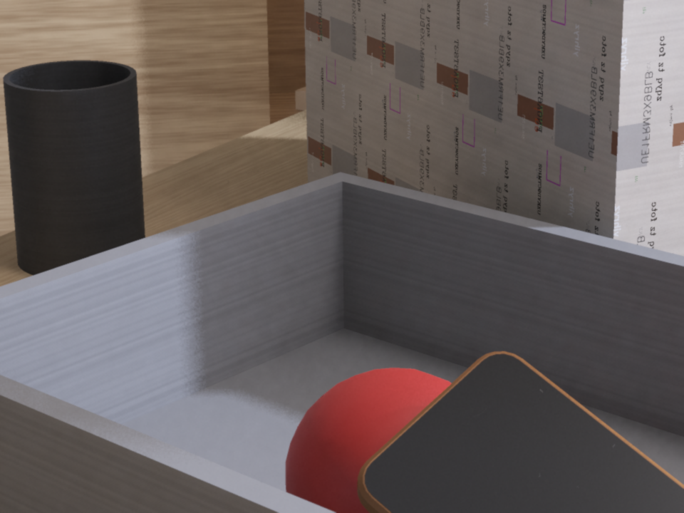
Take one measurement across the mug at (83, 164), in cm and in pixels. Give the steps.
Real span ≈ 6.7 cm
Endpoints: (10, 170), (140, 160)
Span in the image = √((140 − 10)² + (170 − 160)²) = 130 px
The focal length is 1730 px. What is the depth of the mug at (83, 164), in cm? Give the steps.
Depth = focal length × real span ÷ span in the image = 1730 × 6.7 ÷ 130 = 89.2 cm
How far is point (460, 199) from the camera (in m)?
0.834
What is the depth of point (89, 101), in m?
0.858
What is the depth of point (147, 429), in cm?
70.9
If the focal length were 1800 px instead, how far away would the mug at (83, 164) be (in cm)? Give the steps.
Depth = focal length × real span ÷ span in the image = 1800 × 6.7 ÷ 130 = 92.8 cm
